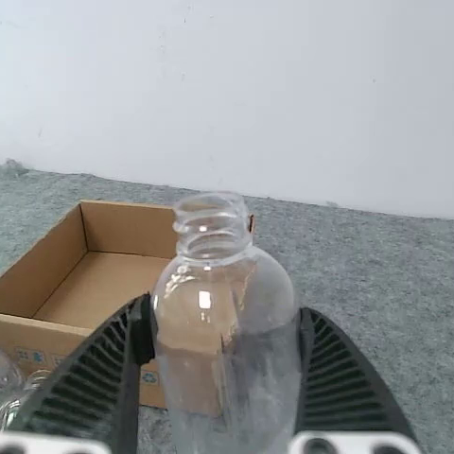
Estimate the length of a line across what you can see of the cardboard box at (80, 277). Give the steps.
Actual size ≈ 15.1 cm
Edges: (2, 349), (159, 206)
Size in pixels = sqrt((159 - 2)^2 + (349 - 206)^2) = 212 px
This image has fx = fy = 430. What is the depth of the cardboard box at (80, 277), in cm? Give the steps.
Depth = focal length * actual size / size in pixels = 430 * 15.1 / 212 = 30.6 cm
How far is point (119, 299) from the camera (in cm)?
31.8
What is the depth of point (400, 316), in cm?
29.2
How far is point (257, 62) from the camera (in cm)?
39.6
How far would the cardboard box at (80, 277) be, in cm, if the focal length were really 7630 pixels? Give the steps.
Depth = focal length * actual size / size in pixels = 7630 * 15.1 / 212 = 543.5 cm
